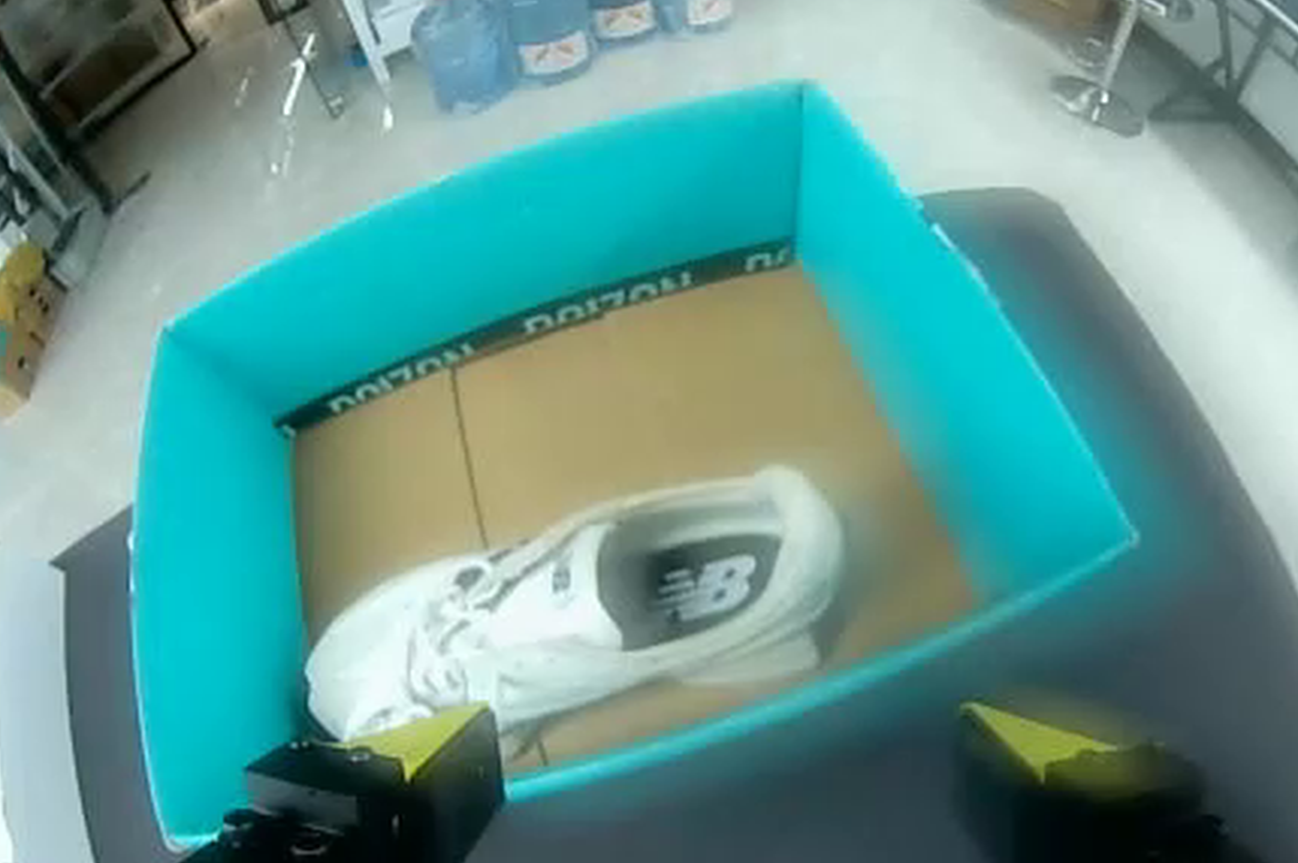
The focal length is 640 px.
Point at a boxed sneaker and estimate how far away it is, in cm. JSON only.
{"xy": [590, 614], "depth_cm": 22.8}
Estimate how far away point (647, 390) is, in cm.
39.4
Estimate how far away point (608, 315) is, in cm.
41.6
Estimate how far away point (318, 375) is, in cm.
35.2
